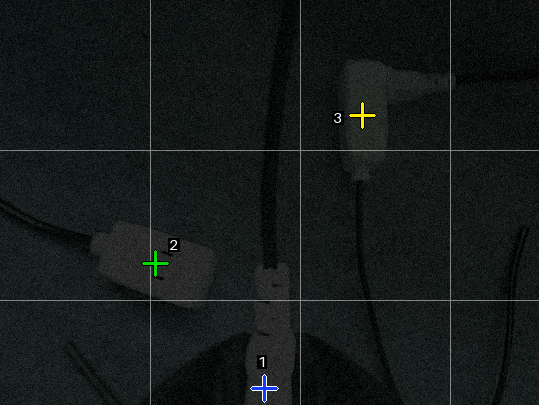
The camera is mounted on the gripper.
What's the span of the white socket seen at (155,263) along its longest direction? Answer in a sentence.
Along its longest axis, the white socket seen at (155,263) measures 6.0cm.
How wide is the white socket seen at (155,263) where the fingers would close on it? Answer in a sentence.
The breadth of the white socket seen at (155,263) is about 3.0cm.
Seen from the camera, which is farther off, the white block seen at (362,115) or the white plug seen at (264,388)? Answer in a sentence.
Comparing the white plug seen at (264,388) and the white block seen at (362,115), the more distant object is the white block.
